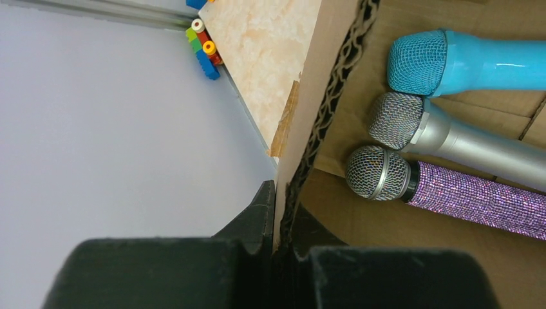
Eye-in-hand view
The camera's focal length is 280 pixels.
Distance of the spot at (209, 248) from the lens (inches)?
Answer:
1.3 inches.
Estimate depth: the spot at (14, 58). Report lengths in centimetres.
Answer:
39.5 centimetres.
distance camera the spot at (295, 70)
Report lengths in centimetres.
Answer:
46.4 centimetres.
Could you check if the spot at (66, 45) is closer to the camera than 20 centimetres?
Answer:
No.
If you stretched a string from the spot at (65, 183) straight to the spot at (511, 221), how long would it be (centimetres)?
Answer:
49.4 centimetres.
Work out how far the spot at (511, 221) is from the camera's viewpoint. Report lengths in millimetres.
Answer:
230 millimetres.
